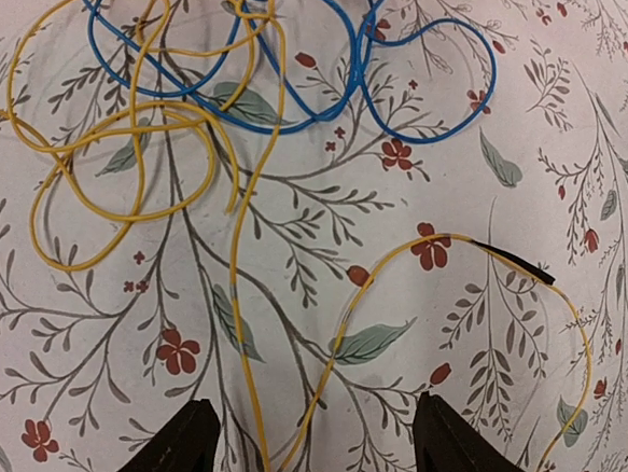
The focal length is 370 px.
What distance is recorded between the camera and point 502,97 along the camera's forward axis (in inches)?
5.61

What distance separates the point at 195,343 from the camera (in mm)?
113

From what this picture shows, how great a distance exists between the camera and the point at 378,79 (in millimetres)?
133

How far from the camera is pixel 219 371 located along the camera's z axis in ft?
0.372

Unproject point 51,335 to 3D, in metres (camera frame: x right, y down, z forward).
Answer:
(-0.093, 0.036, 0.104)

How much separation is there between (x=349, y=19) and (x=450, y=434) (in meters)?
0.149

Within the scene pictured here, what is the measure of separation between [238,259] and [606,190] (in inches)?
7.24

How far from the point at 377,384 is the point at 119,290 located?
9.5cm

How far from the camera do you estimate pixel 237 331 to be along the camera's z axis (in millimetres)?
116

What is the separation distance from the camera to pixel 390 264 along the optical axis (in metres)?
0.126

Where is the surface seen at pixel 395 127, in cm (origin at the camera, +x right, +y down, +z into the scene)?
(3.1, -4.1, 13.2)

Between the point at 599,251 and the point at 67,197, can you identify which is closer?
the point at 67,197

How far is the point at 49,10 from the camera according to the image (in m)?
0.114

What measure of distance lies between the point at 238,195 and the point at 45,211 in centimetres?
7.3

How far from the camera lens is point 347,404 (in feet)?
0.390

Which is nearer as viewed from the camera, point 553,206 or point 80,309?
point 80,309

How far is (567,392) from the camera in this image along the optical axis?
0.134m

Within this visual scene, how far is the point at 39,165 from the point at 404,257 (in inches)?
5.52

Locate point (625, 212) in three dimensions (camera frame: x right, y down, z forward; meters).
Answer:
(0.171, -0.012, 0.151)

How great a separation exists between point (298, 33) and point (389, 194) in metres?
0.073

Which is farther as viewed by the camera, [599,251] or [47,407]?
[599,251]
